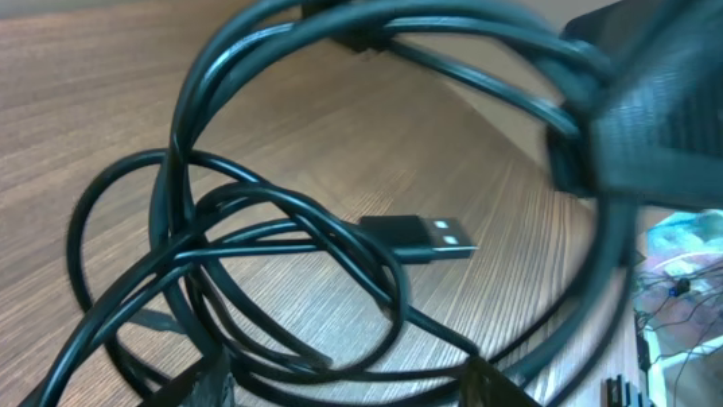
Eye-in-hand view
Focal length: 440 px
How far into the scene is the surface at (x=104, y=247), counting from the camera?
31.5 cm
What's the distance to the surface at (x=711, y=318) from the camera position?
217.9 cm
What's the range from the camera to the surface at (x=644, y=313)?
236.2 cm
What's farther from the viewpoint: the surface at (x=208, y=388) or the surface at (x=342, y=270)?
the surface at (x=342, y=270)
